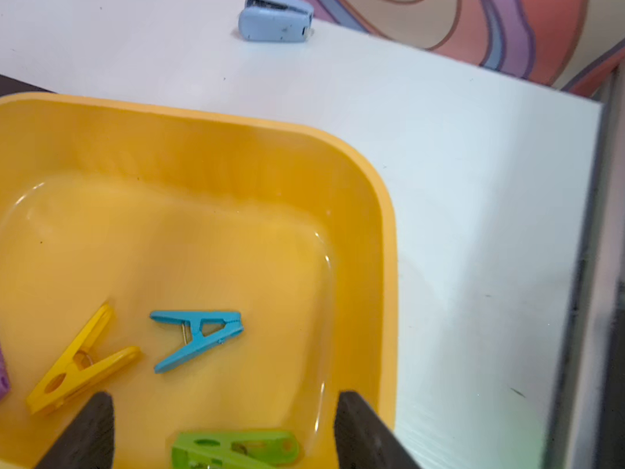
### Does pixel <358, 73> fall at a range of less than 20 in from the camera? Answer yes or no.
Yes.

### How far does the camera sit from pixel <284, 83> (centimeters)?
30.5 cm.

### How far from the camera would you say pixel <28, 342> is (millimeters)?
189 mm.

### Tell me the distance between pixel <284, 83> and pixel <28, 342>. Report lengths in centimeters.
24.3 cm.

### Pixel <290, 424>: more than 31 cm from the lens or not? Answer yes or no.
No.

